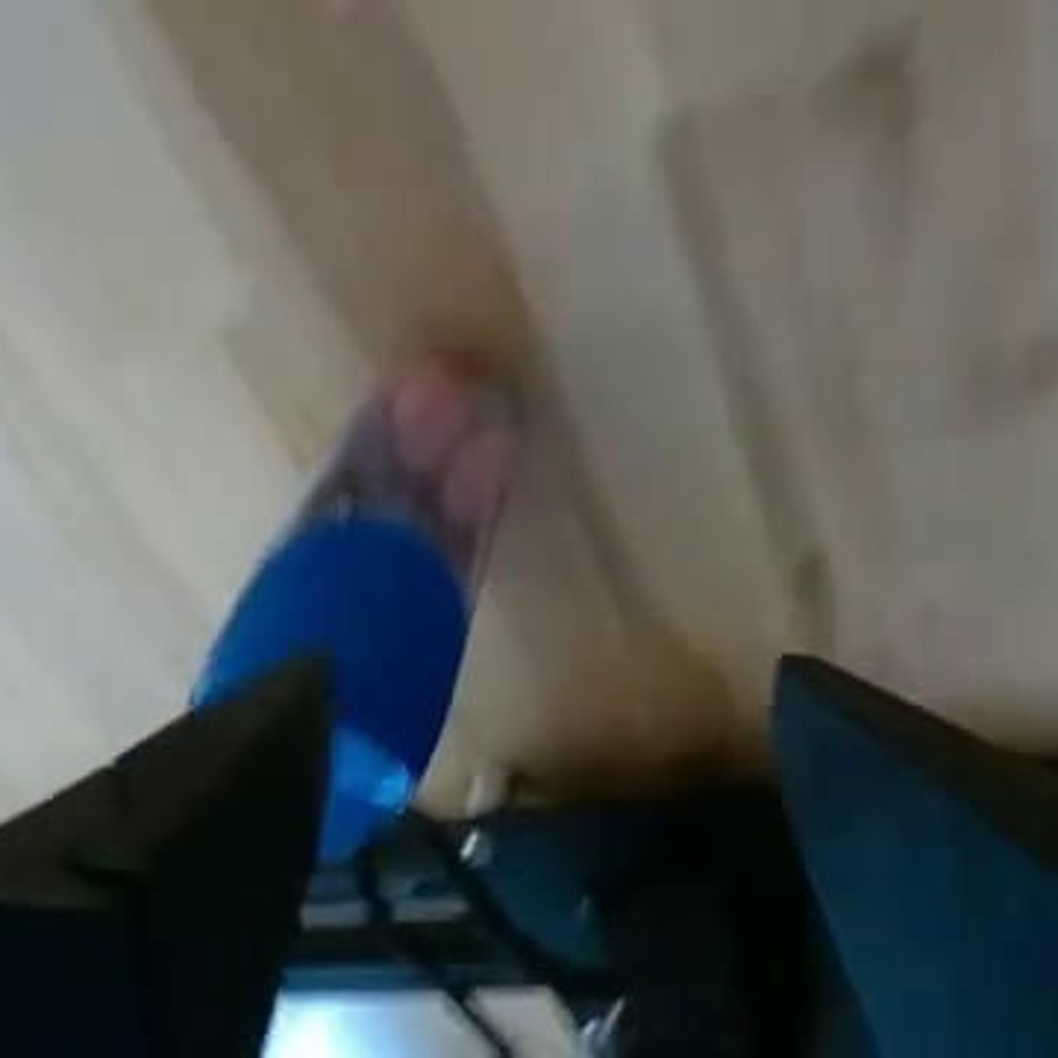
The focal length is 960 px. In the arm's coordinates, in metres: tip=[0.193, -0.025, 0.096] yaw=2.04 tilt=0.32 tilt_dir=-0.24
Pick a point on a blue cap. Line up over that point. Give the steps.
Blue cap: at (383, 601)
Going straight down, the gripper lands at: (645, 339)
Offset right in the image: about -0.035 m
Offset up in the image: about -0.015 m
Image right, in the arm's axes = (cos(yaw), sin(yaw)) = (cos(2.04), sin(2.04)) = (-0.452, 0.892)
Image up, in the arm's axes = (-sin(yaw), cos(yaw)) = (-0.892, -0.452)
Move = offset right * image right + offset up * image up = -0.035 * (-0.452, 0.892) + (-0.015) * (-0.892, -0.452) = (0.029, -0.024) m
New position = tip + move = (0.193, -0.025) + (0.029, -0.024) = (0.222, -0.049) m
Distance to move = sqrt(0.029^2 + (-0.024)^2) = 0.038 m
Lined up to begin with (within 0.02 m)? 0.038 >= 0.02, so no
